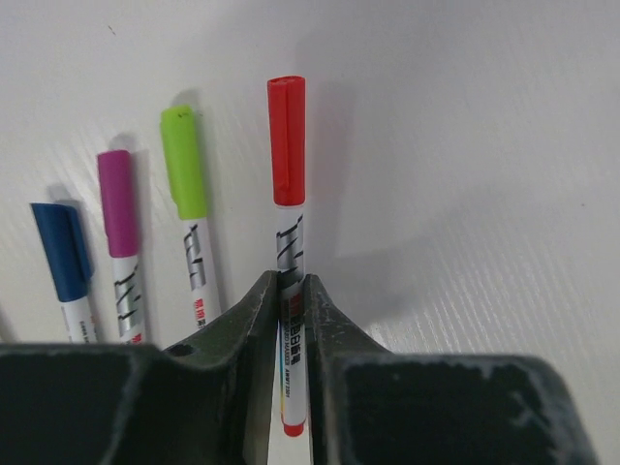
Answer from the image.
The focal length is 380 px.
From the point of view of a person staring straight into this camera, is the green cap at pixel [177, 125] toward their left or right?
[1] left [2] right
[2] right
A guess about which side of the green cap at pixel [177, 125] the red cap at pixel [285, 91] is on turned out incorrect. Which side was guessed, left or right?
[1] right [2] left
[2] left
